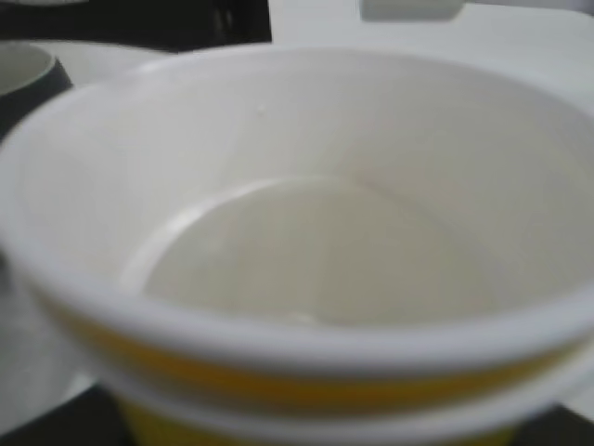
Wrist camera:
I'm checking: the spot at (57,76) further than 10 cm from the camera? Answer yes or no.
yes

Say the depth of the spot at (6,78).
Approximately 24.4 cm.

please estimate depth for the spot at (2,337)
19.7 cm.

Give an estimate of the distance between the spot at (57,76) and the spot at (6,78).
My estimate is 4.6 cm.

